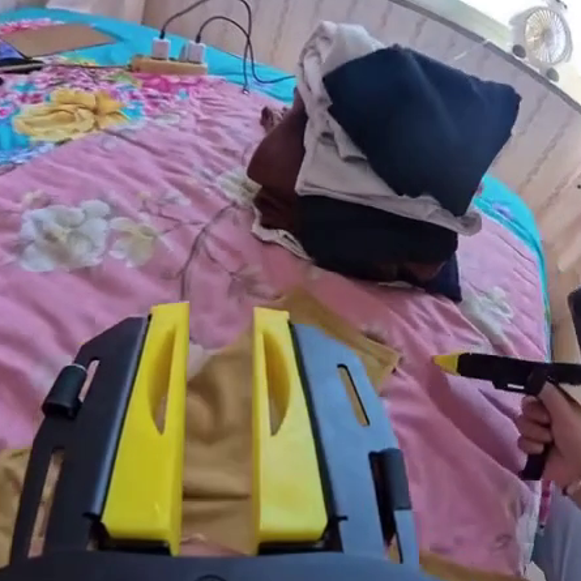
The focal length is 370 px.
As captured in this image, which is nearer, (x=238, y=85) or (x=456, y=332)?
(x=456, y=332)

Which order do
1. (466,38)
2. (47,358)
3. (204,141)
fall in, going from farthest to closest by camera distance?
(466,38) → (204,141) → (47,358)

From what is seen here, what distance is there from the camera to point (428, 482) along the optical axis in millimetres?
372

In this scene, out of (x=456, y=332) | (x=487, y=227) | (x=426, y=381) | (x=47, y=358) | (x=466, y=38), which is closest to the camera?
(x=47, y=358)

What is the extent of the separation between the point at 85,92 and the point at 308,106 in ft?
1.812

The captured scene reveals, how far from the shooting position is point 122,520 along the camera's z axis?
5.5 cm

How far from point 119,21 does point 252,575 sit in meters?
1.683

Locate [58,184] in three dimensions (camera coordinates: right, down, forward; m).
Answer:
(-0.343, -0.165, 0.466)

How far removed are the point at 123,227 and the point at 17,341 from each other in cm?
20.5

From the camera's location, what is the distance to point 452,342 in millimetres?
537

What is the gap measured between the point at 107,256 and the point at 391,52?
458 mm

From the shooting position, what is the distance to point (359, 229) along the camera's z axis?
1.718ft

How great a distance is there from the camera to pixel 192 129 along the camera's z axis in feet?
2.305

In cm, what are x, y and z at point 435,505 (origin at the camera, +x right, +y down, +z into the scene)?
(17.1, 23.5, 35.8)

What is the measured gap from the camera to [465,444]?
0.421 meters

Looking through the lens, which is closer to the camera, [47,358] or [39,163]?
[47,358]

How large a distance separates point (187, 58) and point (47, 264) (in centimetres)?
86.2

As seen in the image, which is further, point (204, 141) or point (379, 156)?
point (204, 141)

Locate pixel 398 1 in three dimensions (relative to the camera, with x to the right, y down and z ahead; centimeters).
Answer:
(52.0, -123.6, 129.6)

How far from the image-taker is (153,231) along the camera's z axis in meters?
0.465

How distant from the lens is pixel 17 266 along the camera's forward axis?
0.358 m

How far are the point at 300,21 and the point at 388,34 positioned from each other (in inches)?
16.30

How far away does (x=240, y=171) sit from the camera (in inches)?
24.69
